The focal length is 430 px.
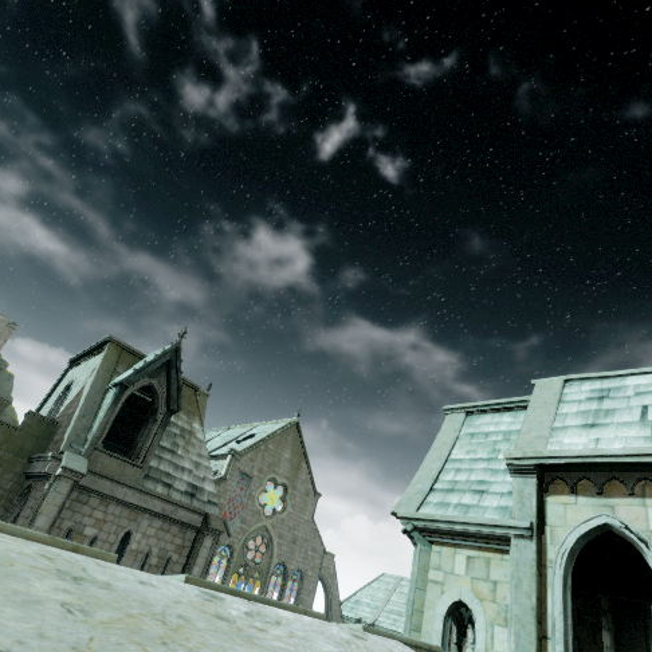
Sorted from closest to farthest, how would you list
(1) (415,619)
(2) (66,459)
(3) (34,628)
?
1. (3) (34,628)
2. (1) (415,619)
3. (2) (66,459)

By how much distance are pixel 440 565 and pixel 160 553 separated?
1255cm

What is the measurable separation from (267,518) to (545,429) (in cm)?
3451

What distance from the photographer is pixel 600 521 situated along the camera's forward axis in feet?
29.3

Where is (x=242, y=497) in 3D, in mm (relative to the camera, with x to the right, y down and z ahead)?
(-7625, 15757, 37928)

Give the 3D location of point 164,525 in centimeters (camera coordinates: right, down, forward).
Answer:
(-696, 868, 1784)

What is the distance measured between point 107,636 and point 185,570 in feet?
67.2

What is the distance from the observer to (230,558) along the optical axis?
35.8m

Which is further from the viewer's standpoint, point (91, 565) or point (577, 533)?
point (577, 533)

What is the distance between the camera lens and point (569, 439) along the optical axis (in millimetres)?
9944

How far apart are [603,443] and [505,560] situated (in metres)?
3.46

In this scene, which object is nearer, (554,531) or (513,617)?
(513,617)

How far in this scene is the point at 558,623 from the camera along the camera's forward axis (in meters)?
8.38

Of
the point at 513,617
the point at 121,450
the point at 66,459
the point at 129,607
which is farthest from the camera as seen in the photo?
the point at 121,450

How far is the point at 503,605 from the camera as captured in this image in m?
9.19

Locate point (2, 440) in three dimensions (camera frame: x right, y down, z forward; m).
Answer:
(-13.49, 4.88, 17.38)

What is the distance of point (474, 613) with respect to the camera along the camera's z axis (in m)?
9.45

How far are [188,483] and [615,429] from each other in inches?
663

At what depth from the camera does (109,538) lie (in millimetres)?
16235

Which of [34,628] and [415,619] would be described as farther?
[415,619]

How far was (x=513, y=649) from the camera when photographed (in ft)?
27.3

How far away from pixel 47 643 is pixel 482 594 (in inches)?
449

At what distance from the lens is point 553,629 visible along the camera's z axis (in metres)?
8.31
